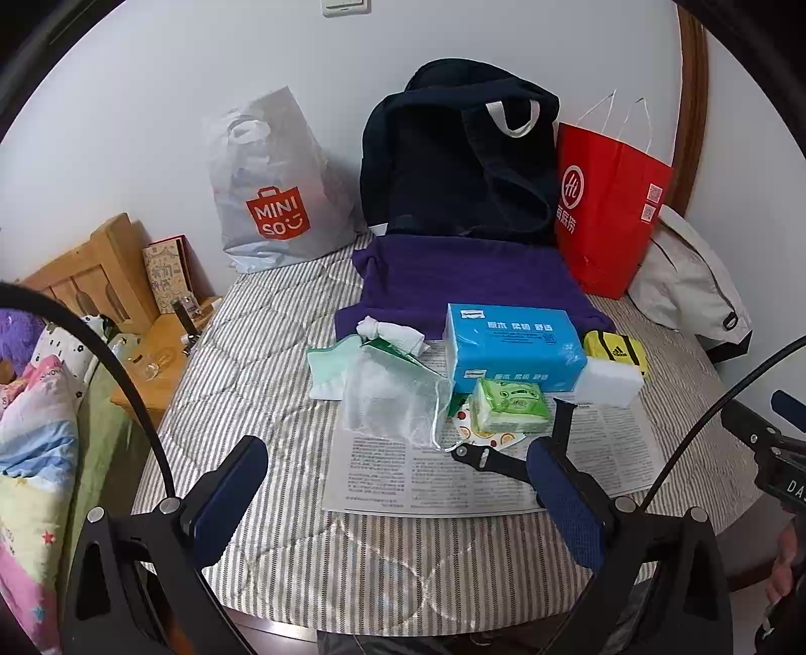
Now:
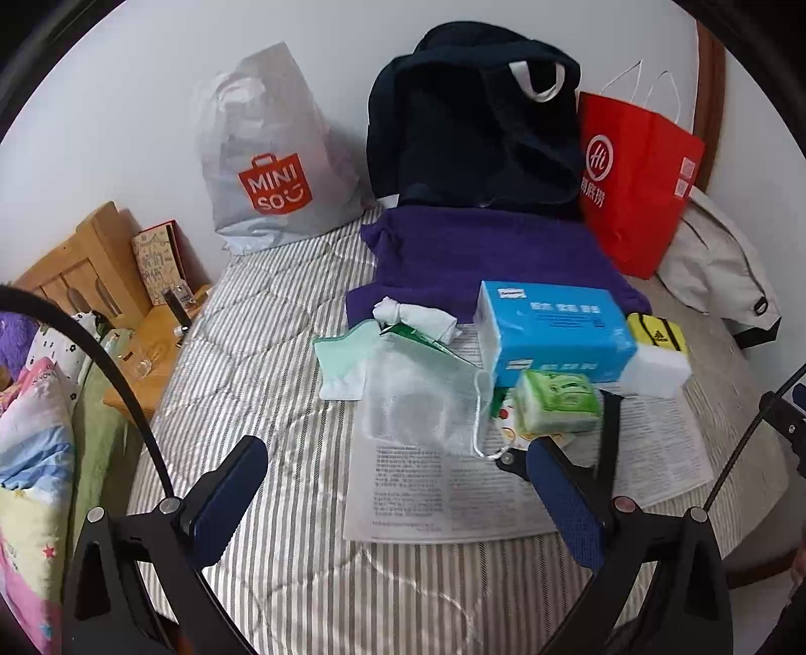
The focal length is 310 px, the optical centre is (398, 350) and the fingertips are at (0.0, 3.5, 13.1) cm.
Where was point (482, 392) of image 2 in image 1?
[441, 396]
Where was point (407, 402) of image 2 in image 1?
[380, 402]
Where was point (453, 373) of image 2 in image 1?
[419, 380]
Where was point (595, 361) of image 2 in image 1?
[545, 372]
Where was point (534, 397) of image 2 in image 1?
[486, 401]
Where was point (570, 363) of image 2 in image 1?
[522, 374]
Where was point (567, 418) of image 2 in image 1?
[516, 419]
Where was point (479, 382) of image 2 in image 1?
[439, 388]
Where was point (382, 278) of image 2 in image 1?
[367, 300]
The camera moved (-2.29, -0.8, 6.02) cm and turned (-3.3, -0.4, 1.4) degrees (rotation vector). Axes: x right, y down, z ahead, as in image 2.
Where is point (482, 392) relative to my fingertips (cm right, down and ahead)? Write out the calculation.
In image 1: (441, 396)
Lens distortion: small
Corrected for the turn = (441, 396) rotated by (3.3, 0.4, -1.4) degrees = (444, 377)
Disparity in x = 444 - 482 = -38 px
Pixels from centre = 444 - 398 = 46 px
Depth = (focal length * move right - pixels from centre * move ahead) / disparity = (310 * (-2.29) - 46 * 6.02) / (-38) = (-709.9 - 276.92) / (-38) = -986.82 / (-38) = 26.0 cm
Right of the camera ≈ 7.3 cm
Down from the camera ≈ 3.6 cm
Offset = (right, down, depth) - fingertips = (7.3, 3.6, 26.0) - (0.0, 3.5, 13.1) = (7.3, 0.1, 12.9) cm
Between the fingers? no
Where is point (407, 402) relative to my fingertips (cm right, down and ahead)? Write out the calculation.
In image 1: (380, 402)
Lens distortion: small
Corrected for the turn = (380, 402) rotated by (3.3, 0.4, -1.4) degrees = (383, 384)
Disparity in x = 383 - 407 = -24 px
Pixels from centre = 383 - 398 = -15 px
Depth = (focal length * move right - pixels from centre * move ahead) / disparity = (310 * (-2.29) - (-15) * 6.02) / (-24) = (-709.9 - (-90.3)) / (-24) = -619.6 / (-24) = 25.8 cm
Right of the camera = (x - centre x) * depth / focal length = (407 - 398) * 25.8 / 310 = 0.7 cm
Down from the camera = (y - centre y) * depth / focal length = (402 - 350) * 25.8 / 310 = 4.3 cm
Offset = (right, down, depth) - fingertips = (0.7, 4.3, 25.8) - (0.0, 3.5, 13.1) = (0.7, 0.8, 12.7) cm
Between the fingers? no
